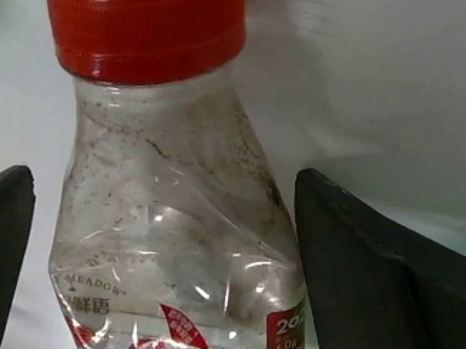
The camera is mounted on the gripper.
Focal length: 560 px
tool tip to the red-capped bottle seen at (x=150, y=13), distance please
0.062 m
